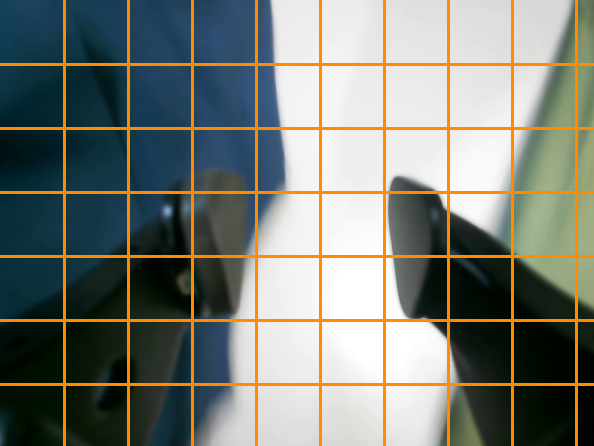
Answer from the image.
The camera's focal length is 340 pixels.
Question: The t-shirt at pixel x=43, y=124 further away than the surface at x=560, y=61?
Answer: No.

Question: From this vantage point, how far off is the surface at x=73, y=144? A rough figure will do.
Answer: 21 centimeters.

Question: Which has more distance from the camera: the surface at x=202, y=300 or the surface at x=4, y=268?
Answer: The surface at x=4, y=268.

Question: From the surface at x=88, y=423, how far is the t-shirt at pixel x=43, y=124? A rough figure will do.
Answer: 20 centimeters.

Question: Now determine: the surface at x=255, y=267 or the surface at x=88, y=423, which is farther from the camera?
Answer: The surface at x=255, y=267.

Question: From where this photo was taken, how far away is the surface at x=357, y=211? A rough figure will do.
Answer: 24 centimeters.

